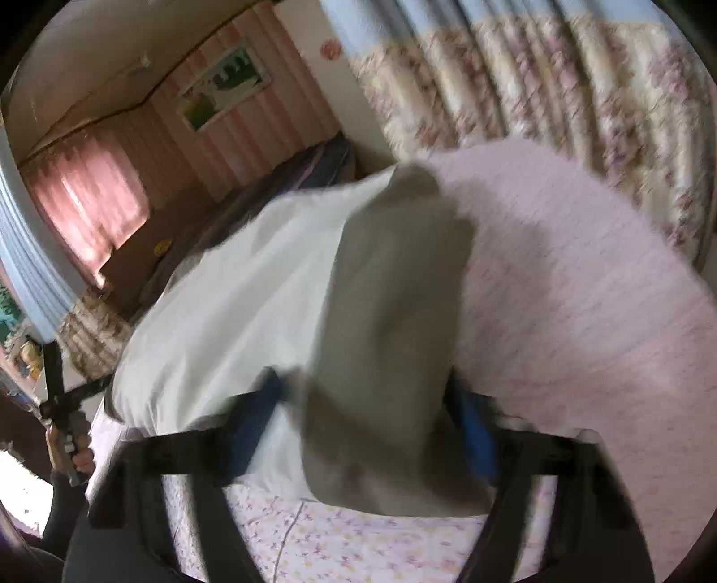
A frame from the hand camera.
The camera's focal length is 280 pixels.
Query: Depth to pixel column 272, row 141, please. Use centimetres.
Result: About 283.9 cm.
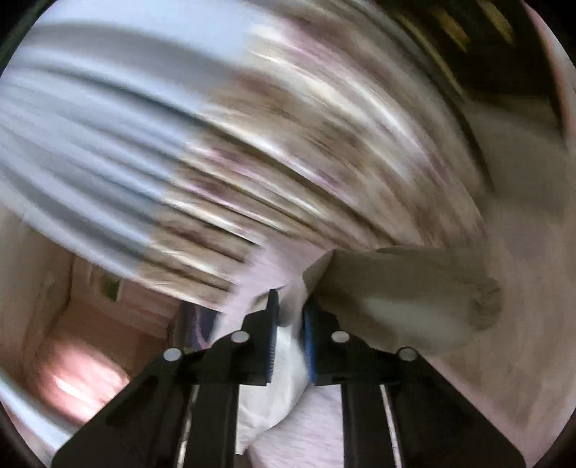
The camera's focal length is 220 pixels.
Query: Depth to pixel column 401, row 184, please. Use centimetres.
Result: About 51.9 cm.
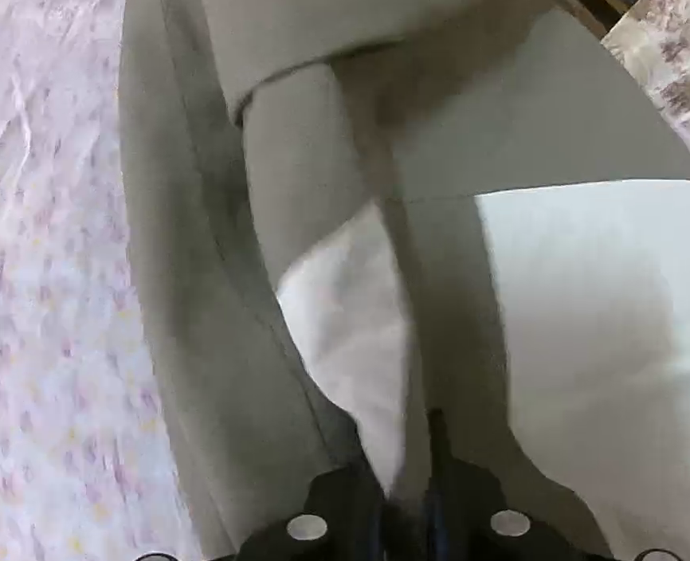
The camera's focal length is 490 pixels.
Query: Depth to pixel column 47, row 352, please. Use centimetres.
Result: About 13.4 cm.
